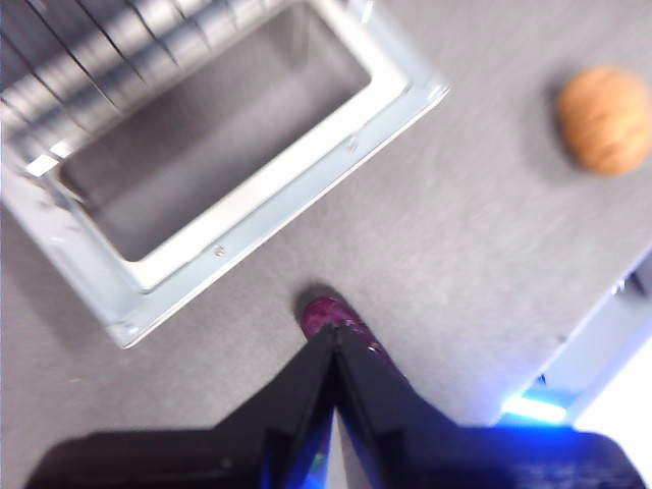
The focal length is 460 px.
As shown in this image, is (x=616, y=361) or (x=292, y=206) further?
(x=616, y=361)

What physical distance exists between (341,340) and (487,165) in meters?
0.33

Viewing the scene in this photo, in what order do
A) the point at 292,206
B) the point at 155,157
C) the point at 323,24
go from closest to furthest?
the point at 292,206 < the point at 155,157 < the point at 323,24

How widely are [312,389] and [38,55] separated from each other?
0.29 m

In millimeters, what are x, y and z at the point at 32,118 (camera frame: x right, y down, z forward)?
(-204, -86, 314)

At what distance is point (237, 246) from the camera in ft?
1.05

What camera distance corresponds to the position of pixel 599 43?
1.425 ft

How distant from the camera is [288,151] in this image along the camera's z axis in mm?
339

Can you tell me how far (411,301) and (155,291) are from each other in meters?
0.20

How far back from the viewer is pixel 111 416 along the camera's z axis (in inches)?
13.47

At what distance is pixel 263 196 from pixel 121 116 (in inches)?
5.24

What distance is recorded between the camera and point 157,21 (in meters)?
0.32

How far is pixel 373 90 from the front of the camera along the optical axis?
35.4 cm

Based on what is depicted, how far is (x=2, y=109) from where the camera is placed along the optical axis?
28.9 centimetres

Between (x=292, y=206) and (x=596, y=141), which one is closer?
(x=292, y=206)

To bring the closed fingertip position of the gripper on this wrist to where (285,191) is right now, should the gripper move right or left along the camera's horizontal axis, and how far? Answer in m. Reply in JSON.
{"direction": "left", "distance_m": 0.035}

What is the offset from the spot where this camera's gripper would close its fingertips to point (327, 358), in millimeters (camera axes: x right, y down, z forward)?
(-2, -4, -17)

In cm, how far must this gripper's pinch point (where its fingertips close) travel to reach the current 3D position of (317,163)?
23.2

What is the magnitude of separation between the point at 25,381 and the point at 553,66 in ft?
1.66

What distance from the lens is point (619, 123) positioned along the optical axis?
1.215 feet

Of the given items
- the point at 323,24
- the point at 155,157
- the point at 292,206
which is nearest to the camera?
the point at 292,206

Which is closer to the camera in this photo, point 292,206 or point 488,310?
point 292,206

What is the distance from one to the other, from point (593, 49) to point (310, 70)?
26.8 cm

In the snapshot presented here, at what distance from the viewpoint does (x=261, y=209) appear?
0.33m

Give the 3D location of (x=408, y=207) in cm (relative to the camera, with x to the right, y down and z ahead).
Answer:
(6.3, -3.2, 39.2)

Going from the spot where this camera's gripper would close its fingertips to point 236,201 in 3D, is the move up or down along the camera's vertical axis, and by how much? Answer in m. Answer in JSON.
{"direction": "up", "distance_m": 0.061}

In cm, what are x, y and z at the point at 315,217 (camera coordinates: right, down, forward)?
(-1.5, -2.3, 37.9)
